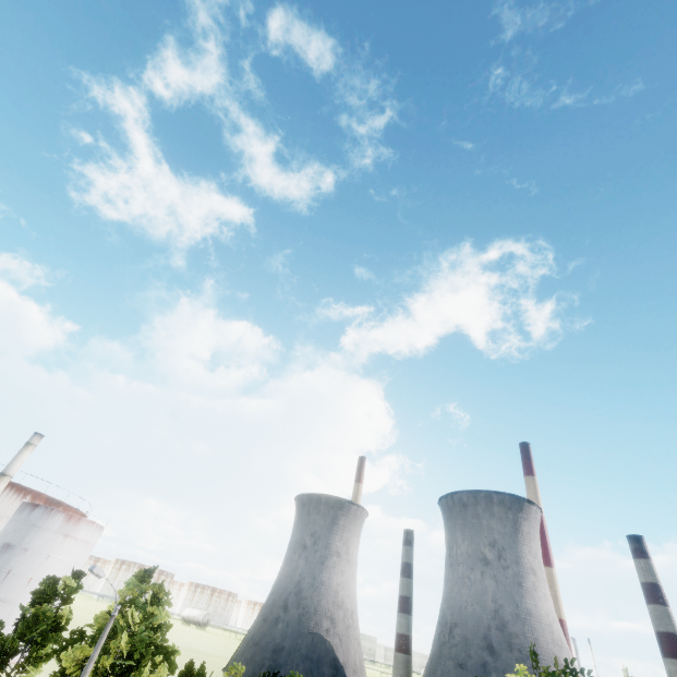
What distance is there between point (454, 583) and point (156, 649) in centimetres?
7157

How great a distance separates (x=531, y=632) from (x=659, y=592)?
83.3 feet

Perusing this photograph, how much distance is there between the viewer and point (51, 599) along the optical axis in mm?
27818

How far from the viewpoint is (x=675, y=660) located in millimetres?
59830

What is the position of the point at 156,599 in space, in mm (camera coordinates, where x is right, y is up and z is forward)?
(-12212, -17639, 23166)

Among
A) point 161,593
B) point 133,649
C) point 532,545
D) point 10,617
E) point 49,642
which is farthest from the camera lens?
point 532,545

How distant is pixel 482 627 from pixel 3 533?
83.3m

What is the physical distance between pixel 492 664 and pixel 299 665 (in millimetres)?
42770

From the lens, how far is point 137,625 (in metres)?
21.3

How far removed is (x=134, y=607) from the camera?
72.3ft

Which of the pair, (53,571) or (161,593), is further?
(53,571)

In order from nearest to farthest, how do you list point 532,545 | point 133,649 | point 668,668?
point 133,649 < point 668,668 < point 532,545

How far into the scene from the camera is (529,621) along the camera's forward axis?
6658cm

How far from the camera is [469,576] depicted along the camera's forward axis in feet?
246

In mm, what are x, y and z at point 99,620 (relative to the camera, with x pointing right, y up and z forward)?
(-14936, -17814, 21565)

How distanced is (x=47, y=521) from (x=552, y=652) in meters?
89.1

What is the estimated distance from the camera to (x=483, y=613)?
68706mm

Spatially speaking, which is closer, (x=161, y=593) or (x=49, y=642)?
(x=161, y=593)

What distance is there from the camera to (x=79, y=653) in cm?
1943

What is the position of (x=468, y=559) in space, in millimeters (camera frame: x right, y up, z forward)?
(28805, -49649, 77250)

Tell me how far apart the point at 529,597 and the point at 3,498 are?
11157 cm

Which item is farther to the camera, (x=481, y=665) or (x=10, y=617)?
(x=481, y=665)

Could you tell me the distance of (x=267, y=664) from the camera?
258 ft
